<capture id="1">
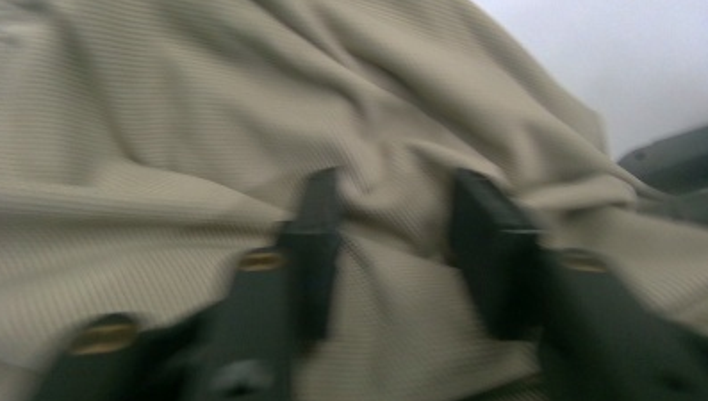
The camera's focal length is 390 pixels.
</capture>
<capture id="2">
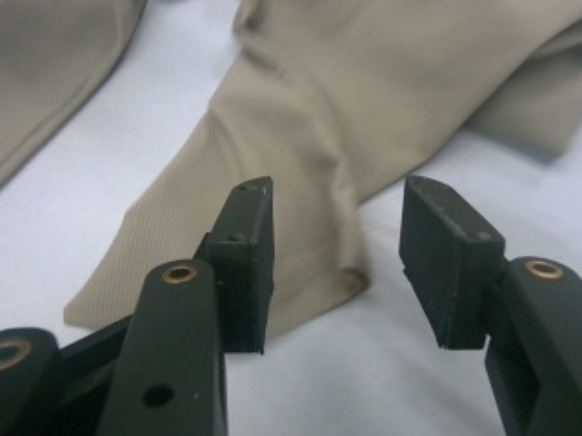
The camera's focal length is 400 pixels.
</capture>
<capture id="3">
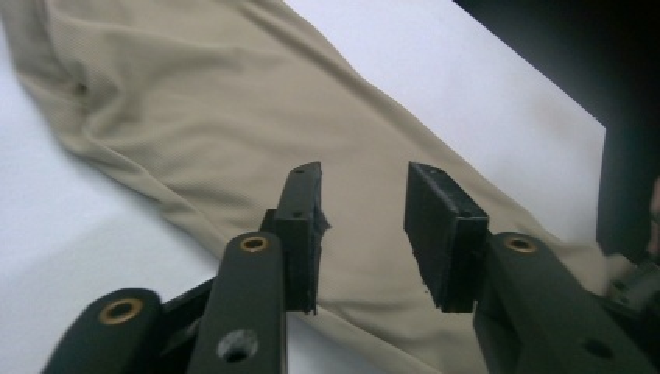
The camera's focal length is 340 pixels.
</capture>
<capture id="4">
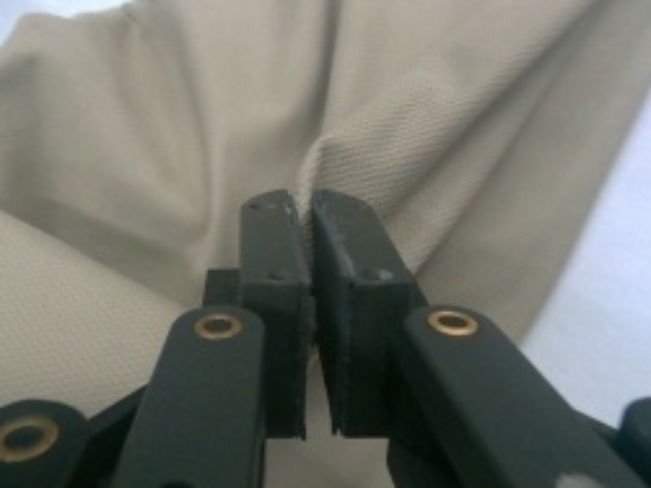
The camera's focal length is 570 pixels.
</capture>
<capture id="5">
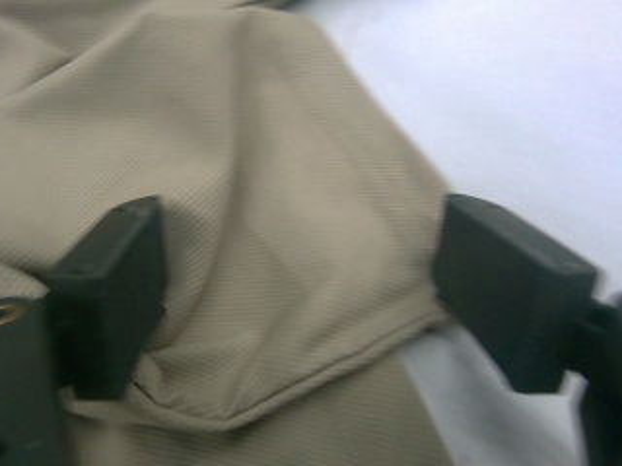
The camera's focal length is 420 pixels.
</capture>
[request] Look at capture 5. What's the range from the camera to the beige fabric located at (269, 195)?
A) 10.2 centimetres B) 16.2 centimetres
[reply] A
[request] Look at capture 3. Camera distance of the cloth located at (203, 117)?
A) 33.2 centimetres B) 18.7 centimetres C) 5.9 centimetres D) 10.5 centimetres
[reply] B
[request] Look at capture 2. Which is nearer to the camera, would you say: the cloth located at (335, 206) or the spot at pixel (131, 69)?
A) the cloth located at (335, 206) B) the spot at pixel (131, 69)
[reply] A
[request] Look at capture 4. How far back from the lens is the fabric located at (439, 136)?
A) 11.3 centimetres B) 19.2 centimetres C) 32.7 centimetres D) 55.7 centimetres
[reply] A
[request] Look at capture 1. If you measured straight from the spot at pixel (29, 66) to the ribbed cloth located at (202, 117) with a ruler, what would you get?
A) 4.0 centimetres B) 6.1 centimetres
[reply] A
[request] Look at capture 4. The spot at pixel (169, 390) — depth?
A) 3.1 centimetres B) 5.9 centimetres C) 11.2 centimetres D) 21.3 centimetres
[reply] B
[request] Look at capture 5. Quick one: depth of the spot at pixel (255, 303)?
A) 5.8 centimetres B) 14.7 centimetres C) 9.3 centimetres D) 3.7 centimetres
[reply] C
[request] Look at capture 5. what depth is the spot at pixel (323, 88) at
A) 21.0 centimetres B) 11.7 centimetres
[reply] B
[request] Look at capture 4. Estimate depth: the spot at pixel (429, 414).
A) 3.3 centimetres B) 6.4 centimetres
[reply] B
